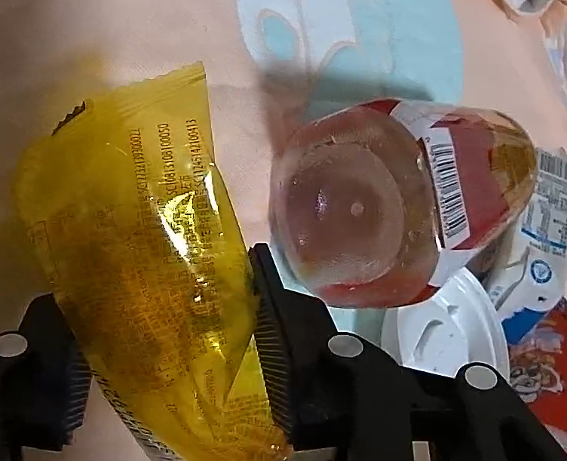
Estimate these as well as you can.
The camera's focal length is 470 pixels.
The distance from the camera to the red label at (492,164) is 160 millimetres.
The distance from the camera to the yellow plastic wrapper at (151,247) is 92 millimetres.
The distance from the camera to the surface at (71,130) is 90 millimetres.
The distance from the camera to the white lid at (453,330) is 243 millimetres.
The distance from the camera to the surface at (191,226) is 96 millimetres.
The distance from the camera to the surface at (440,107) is 149 millimetres.
